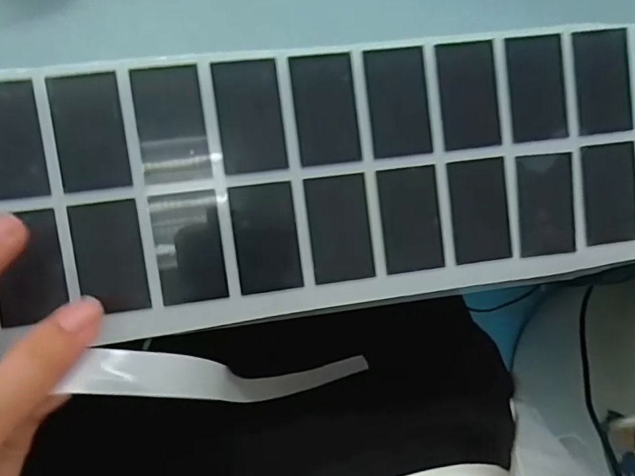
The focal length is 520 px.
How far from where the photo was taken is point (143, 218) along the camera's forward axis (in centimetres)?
18.6

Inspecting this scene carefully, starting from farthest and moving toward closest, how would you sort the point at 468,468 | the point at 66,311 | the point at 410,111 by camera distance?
the point at 468,468, the point at 410,111, the point at 66,311

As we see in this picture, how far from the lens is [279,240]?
7.78 inches

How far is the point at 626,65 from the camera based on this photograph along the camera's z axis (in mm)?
233

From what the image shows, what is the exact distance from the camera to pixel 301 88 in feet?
0.67

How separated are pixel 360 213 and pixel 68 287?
11.3 cm

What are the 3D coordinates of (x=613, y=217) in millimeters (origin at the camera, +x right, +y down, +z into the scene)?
(122, -7, 229)

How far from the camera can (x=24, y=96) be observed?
18.0 centimetres

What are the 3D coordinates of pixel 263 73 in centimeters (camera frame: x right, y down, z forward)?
(-2.1, -6.0, 19.9)

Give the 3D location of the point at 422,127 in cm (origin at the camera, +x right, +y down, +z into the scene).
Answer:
(4.0, -4.2, 21.3)

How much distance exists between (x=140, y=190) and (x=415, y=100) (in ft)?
0.36

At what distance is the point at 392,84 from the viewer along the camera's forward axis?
212 mm

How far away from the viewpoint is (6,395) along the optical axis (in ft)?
0.44

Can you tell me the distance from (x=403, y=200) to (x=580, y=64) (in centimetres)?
9.2

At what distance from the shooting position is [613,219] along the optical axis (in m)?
0.23

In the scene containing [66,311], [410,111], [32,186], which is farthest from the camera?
[410,111]

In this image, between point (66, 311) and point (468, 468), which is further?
point (468, 468)

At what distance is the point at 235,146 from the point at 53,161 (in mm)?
65

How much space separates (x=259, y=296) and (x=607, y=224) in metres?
0.15

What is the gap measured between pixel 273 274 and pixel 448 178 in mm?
80

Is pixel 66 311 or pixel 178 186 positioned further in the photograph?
pixel 178 186

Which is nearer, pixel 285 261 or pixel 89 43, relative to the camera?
pixel 285 261

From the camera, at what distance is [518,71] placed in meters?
0.22
